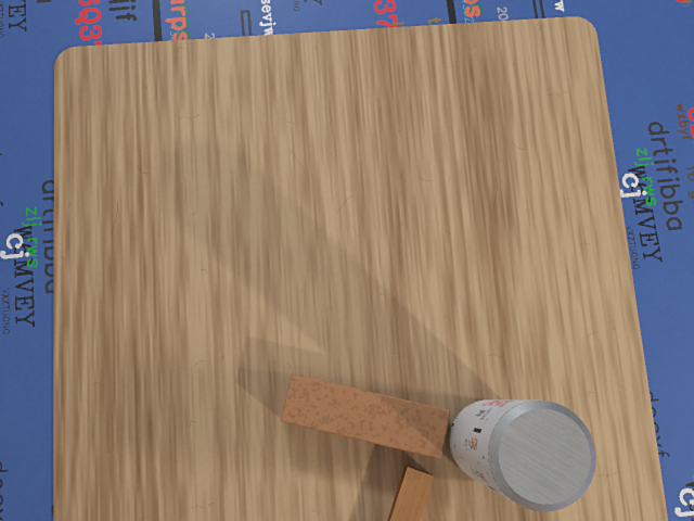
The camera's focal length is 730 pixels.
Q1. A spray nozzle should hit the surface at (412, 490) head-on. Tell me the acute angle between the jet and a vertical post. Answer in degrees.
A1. 0

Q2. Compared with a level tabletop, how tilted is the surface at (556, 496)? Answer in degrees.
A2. 2

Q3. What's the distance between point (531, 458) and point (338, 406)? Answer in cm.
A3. 15

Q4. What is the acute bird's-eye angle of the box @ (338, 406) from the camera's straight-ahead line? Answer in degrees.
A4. 81

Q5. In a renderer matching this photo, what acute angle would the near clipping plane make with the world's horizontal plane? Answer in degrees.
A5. 11

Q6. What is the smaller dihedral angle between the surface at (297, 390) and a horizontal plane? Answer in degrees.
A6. 0

